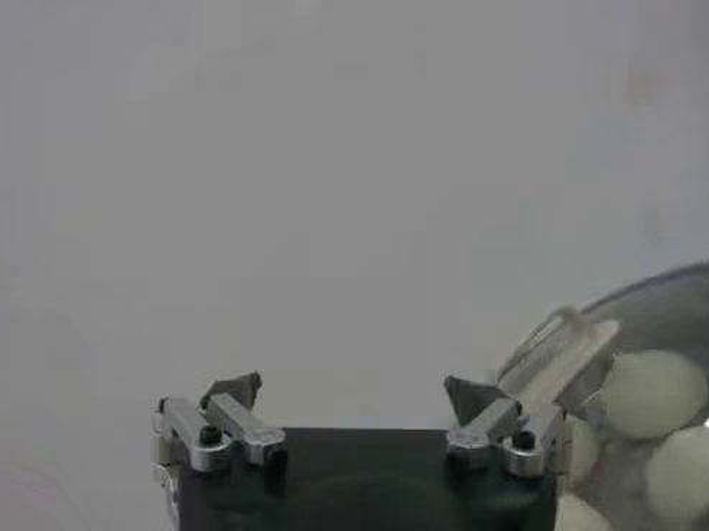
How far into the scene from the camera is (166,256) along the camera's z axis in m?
0.639

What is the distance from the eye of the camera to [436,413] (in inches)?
25.61

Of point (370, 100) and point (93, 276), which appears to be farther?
point (370, 100)

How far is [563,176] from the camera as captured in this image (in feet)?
2.301

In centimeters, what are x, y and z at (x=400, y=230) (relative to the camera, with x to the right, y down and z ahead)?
(6.5, -5.0, 68.0)

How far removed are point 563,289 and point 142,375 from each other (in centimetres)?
58.9

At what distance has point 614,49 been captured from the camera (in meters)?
0.738

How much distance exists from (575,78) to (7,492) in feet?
3.178

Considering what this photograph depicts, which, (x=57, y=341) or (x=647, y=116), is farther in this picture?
(x=647, y=116)

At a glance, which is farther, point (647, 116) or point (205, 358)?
point (647, 116)

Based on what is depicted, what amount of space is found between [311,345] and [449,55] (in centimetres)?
47.9

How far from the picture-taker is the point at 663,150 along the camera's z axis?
0.723 metres

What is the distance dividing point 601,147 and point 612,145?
1.8 centimetres

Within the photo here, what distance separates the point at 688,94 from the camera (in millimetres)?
741

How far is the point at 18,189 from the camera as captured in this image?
0.629m

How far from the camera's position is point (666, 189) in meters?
0.715

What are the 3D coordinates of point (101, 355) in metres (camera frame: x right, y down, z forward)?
(-0.334, 0.119, 0.611)

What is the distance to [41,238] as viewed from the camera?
62.4 centimetres

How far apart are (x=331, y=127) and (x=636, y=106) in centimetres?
46.0

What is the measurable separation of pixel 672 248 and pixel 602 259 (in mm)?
110

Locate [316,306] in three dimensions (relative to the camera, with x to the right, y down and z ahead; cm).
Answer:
(-5.2, 5.6, 65.2)
